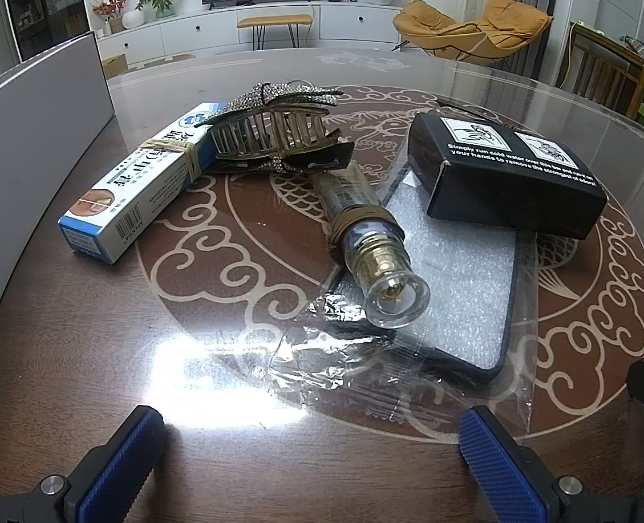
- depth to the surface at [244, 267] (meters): 0.168
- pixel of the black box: [507, 183]
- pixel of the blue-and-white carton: [136, 189]
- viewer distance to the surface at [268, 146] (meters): 0.210
